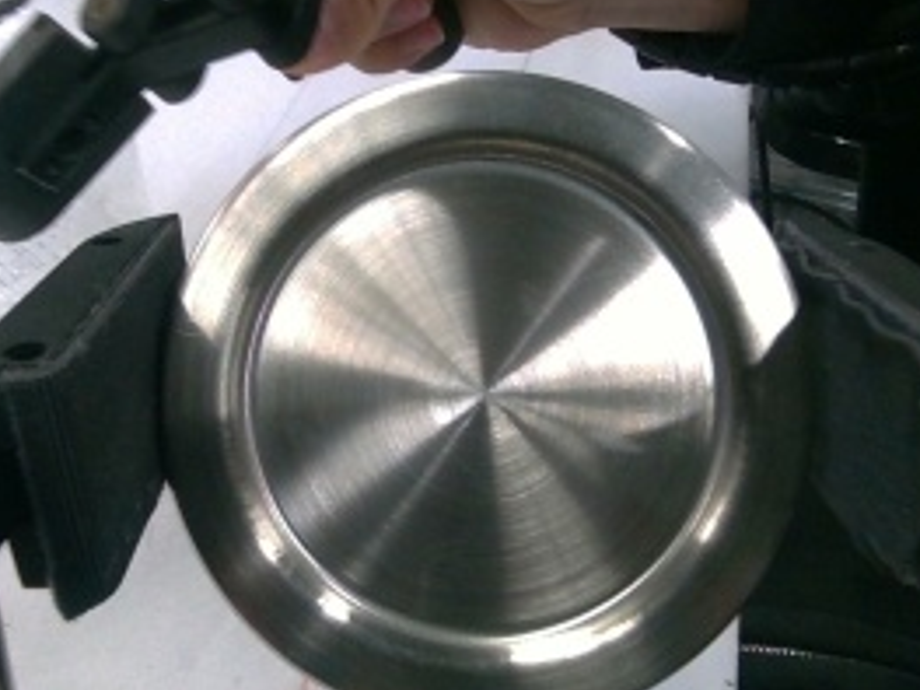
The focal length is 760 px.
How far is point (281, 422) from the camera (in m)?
0.09
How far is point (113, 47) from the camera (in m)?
0.13
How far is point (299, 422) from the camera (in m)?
0.09
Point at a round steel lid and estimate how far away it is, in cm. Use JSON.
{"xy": [484, 415], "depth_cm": 9.0}
